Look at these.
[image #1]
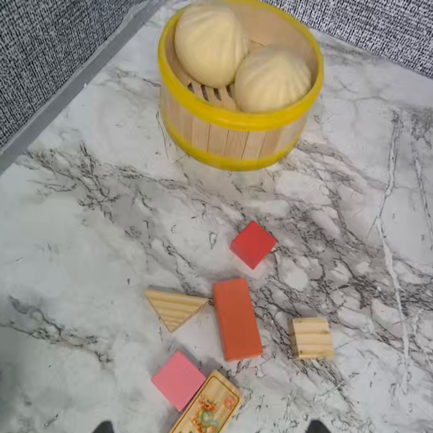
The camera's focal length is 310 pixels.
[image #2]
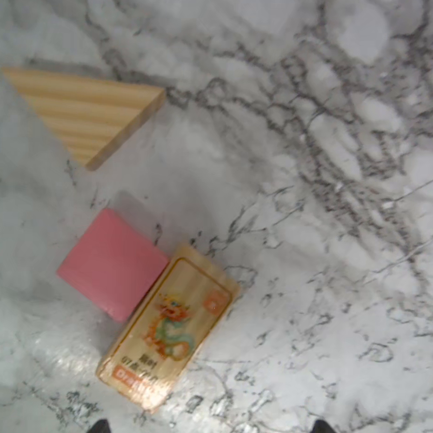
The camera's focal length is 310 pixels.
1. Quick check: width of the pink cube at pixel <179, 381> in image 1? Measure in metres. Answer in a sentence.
I'd put it at 0.030 metres.
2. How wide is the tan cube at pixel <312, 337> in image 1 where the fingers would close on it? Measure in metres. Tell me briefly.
Probably around 0.034 metres.
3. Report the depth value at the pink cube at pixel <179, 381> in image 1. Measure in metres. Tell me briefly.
Estimated at 0.233 metres.
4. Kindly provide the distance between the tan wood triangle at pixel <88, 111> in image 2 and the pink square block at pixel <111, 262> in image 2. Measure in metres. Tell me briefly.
0.050 metres
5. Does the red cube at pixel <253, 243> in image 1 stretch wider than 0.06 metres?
no
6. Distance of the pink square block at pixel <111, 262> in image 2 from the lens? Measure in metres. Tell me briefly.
0.116 metres from the camera.
